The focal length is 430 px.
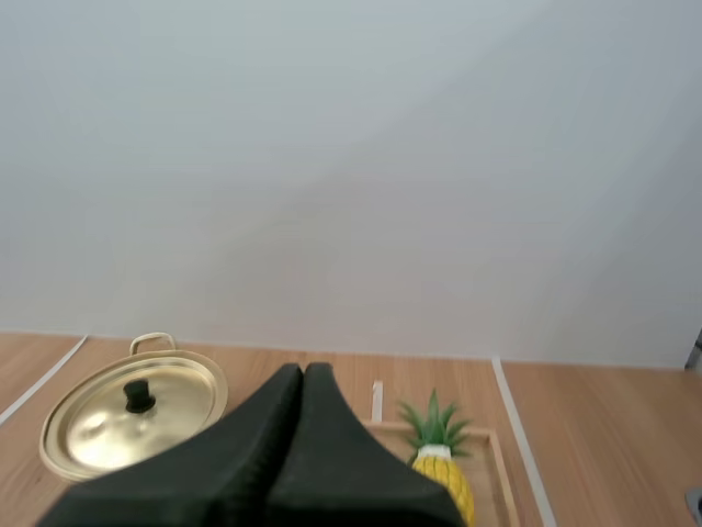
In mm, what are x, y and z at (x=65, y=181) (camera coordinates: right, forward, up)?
(-370, 541, 109)

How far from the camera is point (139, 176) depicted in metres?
0.529

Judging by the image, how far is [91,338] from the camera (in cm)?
63.1

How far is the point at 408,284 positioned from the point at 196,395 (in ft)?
0.972

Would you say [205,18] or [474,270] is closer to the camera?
[205,18]

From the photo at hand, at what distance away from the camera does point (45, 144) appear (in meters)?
0.516

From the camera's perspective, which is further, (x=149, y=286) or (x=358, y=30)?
(x=149, y=286)

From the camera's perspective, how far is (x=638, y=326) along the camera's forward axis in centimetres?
58.0

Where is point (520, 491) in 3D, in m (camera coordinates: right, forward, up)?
(0.160, 0.408, -0.217)

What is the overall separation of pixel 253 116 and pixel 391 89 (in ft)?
0.513

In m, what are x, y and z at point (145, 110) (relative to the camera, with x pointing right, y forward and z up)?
(-0.240, 0.486, 0.180)

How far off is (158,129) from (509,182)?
41.5 cm

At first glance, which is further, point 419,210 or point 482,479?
point 419,210

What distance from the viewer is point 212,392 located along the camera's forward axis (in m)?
0.436

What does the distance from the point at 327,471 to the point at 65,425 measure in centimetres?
45.0

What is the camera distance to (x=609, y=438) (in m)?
0.459

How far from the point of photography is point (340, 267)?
574 millimetres

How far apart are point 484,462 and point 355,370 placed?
196mm

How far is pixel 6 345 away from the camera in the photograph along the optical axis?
2.023 ft

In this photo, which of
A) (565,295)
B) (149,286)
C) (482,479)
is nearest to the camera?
(482,479)

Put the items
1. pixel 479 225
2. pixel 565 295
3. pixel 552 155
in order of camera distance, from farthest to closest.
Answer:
pixel 565 295 → pixel 479 225 → pixel 552 155

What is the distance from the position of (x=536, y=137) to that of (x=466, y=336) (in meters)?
0.284

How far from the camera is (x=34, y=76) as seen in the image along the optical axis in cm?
47.5
